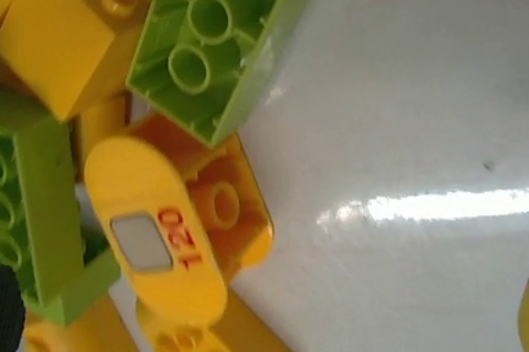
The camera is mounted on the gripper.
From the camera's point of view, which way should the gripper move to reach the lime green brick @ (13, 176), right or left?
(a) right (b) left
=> (b)
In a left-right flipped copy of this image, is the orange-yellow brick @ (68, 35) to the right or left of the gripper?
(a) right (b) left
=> (a)
